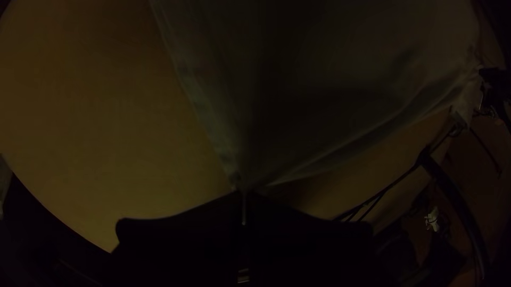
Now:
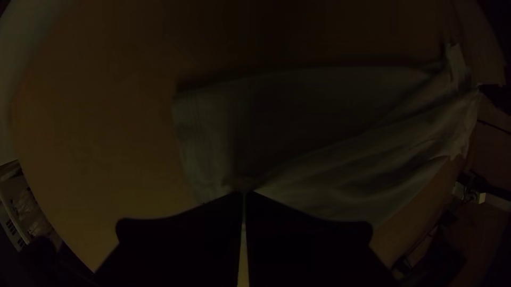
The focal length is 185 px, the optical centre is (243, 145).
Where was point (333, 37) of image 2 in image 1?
out of view
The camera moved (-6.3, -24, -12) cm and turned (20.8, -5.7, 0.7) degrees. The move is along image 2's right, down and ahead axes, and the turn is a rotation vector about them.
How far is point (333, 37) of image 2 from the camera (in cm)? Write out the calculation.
Same point in image 1: out of view, so can't triangulate
Depth ≈ 13.3 cm
